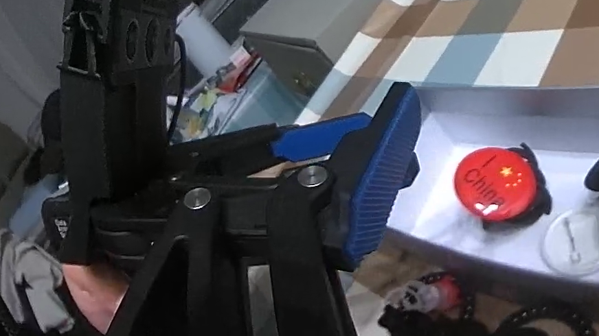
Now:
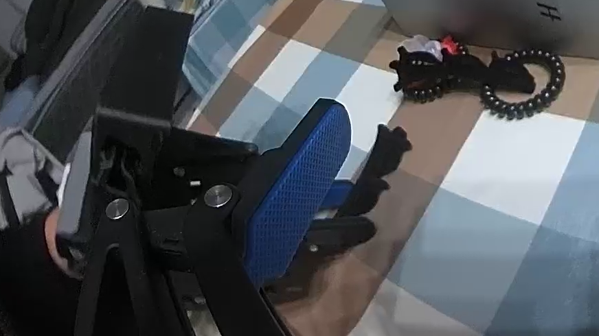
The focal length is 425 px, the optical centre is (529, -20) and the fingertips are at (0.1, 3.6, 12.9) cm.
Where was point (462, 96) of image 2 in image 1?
out of view
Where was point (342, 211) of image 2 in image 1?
out of view
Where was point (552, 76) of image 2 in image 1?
out of view
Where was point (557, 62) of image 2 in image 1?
[587, 328]
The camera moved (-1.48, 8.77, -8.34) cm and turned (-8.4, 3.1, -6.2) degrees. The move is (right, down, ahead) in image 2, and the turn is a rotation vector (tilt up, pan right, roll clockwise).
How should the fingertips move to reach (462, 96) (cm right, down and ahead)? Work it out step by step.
In image 1: out of view, so can't triangulate
Depth by eye ~ 26.0 cm
Right of the camera ~ -4.3 cm
Down from the camera ~ 7.3 cm
Offset = (right, down, depth) - fingertips = (-4.3, 7.3, 26.0) - (0.1, 3.6, 12.9) = (-4.4, 3.7, 13.1) cm
If I closed now, would that point be between the fingertips? no
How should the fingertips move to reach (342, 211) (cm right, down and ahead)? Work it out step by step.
In image 1: out of view, so can't triangulate
Depth by eye ~ 20.3 cm
Right of the camera ~ -10.9 cm
Down from the camera ~ 13.4 cm
Offset = (right, down, depth) - fingertips = (-10.9, 13.4, 20.3) - (0.1, 3.6, 12.9) = (-11.0, 9.8, 7.4) cm
If I closed now, would that point be between the fingertips? no
